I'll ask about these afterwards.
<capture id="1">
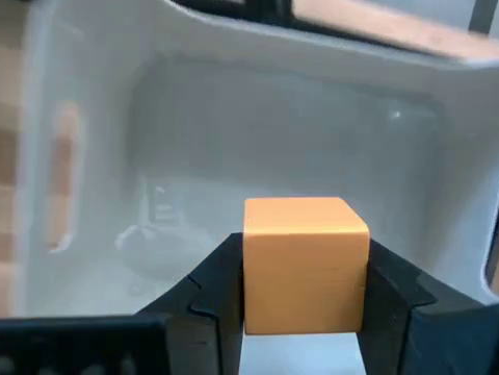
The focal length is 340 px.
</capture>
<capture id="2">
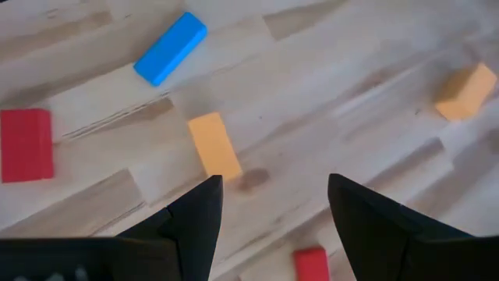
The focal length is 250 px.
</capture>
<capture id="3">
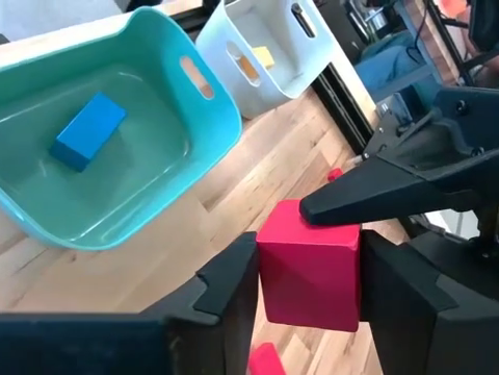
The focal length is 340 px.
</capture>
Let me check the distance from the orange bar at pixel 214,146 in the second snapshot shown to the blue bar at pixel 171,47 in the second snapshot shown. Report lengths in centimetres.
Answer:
10.2 cm
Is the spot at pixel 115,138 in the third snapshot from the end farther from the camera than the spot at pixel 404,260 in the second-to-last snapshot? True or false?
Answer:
True
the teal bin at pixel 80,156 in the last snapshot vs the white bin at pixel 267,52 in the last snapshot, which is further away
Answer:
The white bin
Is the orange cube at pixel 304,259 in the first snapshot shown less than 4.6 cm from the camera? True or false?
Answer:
False
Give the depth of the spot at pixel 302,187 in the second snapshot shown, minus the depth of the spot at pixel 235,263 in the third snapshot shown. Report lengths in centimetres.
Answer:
18.6 cm
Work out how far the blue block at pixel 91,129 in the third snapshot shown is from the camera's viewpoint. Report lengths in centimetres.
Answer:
28.8 cm
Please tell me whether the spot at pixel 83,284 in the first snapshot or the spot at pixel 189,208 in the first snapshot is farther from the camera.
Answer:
The spot at pixel 189,208 in the first snapshot
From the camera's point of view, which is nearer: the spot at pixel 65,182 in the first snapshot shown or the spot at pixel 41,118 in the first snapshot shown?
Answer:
The spot at pixel 41,118 in the first snapshot shown
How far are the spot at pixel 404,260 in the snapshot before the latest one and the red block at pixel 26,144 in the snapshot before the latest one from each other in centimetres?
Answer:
27.1 cm
